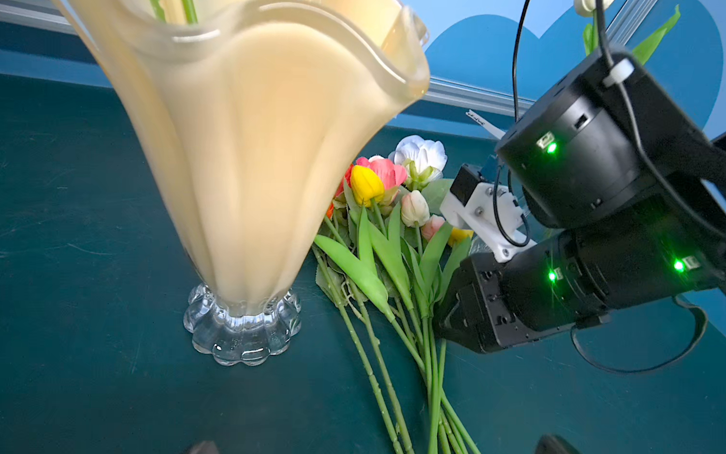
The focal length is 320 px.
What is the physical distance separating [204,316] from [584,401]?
36.3 cm

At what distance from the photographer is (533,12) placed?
575 mm

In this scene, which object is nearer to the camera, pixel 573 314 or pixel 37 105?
pixel 573 314

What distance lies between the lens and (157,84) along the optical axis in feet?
0.321

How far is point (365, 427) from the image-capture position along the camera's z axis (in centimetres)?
23.6

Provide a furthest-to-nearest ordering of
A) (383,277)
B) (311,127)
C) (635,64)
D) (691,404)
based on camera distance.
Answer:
(691,404) > (383,277) > (635,64) > (311,127)

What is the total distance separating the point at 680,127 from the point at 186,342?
0.309m

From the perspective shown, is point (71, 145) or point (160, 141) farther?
point (71, 145)

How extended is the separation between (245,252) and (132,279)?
0.155 m

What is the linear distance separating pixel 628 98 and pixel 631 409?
1.098 ft

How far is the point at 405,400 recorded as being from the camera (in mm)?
257

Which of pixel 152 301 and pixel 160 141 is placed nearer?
pixel 160 141

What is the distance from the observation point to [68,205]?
29.0cm

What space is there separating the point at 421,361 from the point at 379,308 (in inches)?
2.27

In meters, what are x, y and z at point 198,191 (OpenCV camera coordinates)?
(-0.066, -0.013, 0.137)

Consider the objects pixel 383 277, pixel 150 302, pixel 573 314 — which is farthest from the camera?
pixel 383 277

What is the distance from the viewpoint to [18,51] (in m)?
0.371

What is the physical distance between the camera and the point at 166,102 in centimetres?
10.4

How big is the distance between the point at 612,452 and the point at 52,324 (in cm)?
46.8

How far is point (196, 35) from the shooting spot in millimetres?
82

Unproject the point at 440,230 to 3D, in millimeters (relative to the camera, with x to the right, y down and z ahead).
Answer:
(84, 6, 349)

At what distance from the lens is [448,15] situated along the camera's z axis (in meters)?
0.535

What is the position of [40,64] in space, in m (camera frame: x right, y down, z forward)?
(-0.345, -0.163, 0.382)
